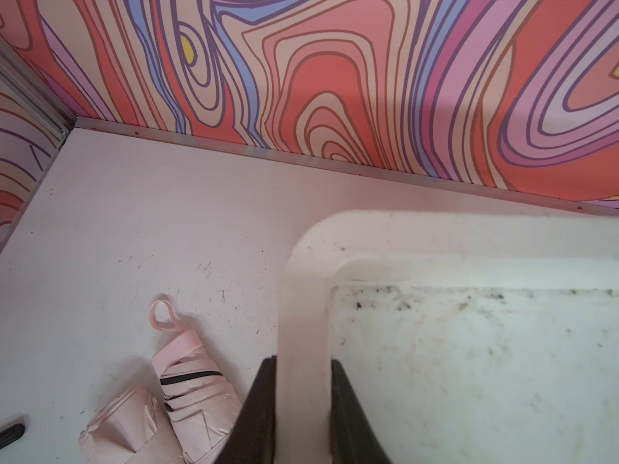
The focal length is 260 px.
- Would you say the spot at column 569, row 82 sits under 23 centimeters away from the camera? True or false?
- False
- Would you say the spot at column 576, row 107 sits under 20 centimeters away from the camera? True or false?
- False
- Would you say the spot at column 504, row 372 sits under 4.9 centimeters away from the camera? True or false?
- False
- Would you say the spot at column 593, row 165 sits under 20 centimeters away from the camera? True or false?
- False
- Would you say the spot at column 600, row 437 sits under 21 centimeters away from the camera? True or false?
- True
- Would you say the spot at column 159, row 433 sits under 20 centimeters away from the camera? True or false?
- False
